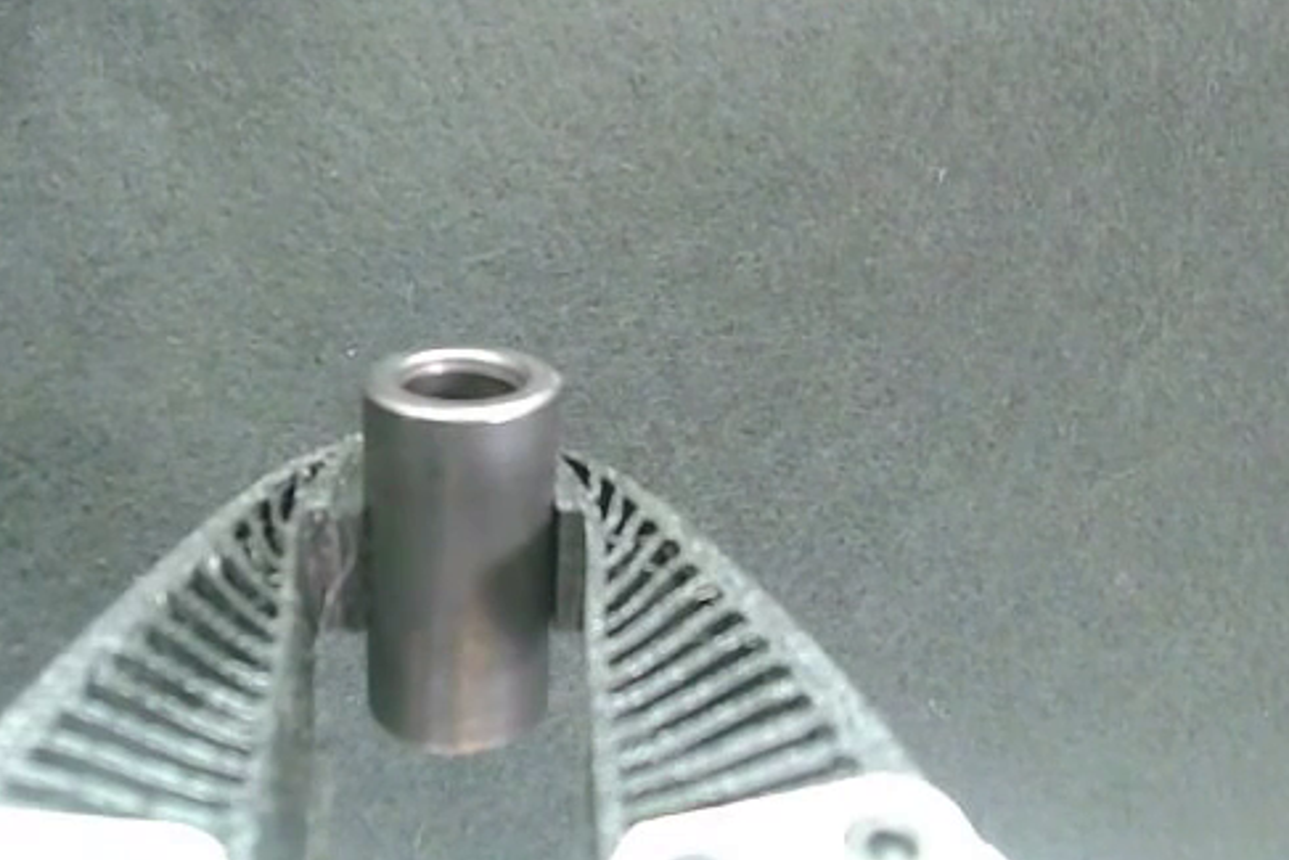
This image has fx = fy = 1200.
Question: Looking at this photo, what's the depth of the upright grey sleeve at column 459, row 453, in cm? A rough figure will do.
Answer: 11 cm

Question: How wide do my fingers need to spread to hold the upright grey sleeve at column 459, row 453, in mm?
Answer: 21 mm

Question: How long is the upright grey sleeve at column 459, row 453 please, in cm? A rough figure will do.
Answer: 4 cm

